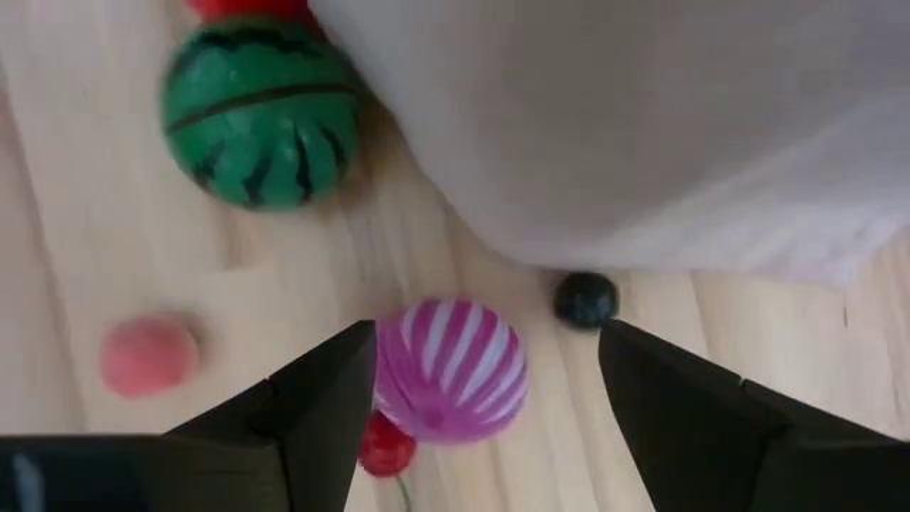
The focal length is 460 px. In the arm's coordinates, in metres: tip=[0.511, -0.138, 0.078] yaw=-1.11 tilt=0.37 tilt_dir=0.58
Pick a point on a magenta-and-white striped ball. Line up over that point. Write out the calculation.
Magenta-and-white striped ball: at (451, 371)
Going straight down, the gripper lands at: (492, 318)
Offset right in the picture ≈ -0.013 m
Offset up in the picture ≈ -0.017 m
Picture right, in the arm's axes = (cos(yaw), sin(yaw)) = (cos(-1.11), sin(-1.11)) = (0.445, -0.896)
Picture up, in the arm's axes = (-sin(yaw), cos(yaw)) = (0.896, 0.445)
Move = offset right · picture right + offset up · picture up = -0.013 · (0.445, -0.896) + (-0.017) · (0.896, 0.445) = (-0.021, 0.004) m
Goal = tip + move = (0.511, -0.138) + (-0.021, 0.004) = (0.490, -0.134) m
Length of the move = √((-0.021)² + 0.004²) = 0.021 m
Already lined up (within 0.02 m)? 0.021 ≥ 0.02, so no
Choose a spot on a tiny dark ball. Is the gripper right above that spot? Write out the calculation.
Tiny dark ball: at (586, 300)
Going straight down, the gripper lands at: (492, 318)
Offset right in the picture ≈ 0.035 m
Offset up in the picture ≈ 0.004 m
Picture right, in the arm's axes = (cos(yaw), sin(yaw)) = (cos(-1.11), sin(-1.11)) = (0.445, -0.896)
Picture up, in the arm's axes = (-sin(yaw), cos(yaw)) = (0.896, 0.445)
Move = offset right · picture right + offset up · picture up = 0.035 · (0.445, -0.896) + 0.004 · (0.896, 0.445) = (0.019, -0.030) m
Goal = tip + move = (0.511, -0.138) + (0.019, -0.030) = (0.530, -0.168) m
Length of the move = √(0.019² + (-0.030)²) = 0.036 m
Lined up (within 0.02 m)? 0.036 ≥ 0.02, so no
